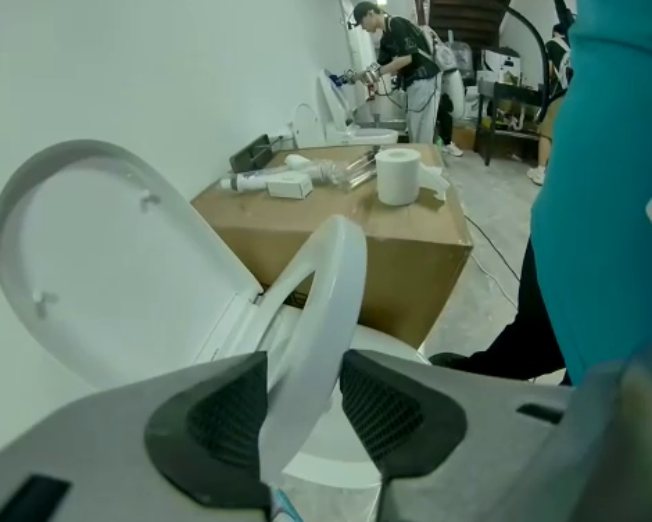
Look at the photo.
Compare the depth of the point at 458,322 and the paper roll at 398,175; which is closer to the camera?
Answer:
paper roll at 398,175
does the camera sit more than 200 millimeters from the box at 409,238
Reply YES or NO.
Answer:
YES.
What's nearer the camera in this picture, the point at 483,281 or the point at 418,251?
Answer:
point at 418,251
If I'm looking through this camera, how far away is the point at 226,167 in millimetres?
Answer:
755
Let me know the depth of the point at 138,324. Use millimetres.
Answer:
292
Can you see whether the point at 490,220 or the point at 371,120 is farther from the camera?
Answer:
point at 371,120
